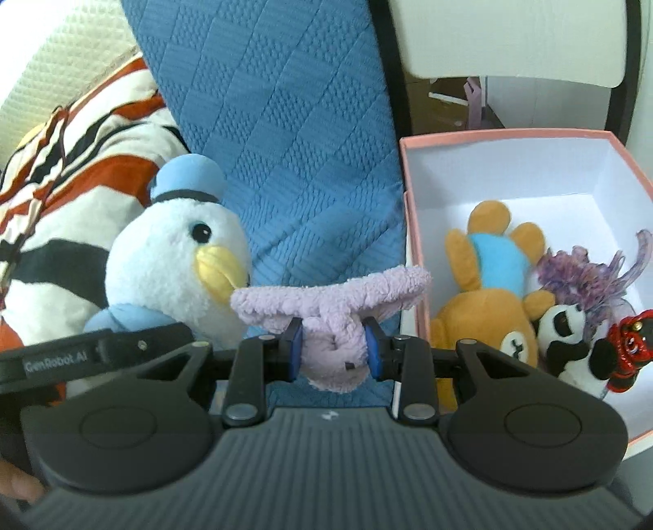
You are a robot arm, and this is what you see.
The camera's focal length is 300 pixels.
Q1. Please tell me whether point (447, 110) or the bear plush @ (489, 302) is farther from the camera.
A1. Point (447, 110).

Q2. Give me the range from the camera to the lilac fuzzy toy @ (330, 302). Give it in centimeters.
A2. 12.6 centimetres.

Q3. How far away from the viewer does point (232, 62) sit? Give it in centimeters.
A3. 33.4 centimetres.

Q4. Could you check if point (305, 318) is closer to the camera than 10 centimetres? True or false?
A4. False.

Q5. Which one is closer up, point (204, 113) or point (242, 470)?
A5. Point (242, 470).

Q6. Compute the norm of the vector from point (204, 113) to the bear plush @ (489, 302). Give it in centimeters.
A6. 45.5 centimetres.

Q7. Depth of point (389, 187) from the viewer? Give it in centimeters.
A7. 42.4 centimetres.

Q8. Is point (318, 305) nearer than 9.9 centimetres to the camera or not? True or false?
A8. False.

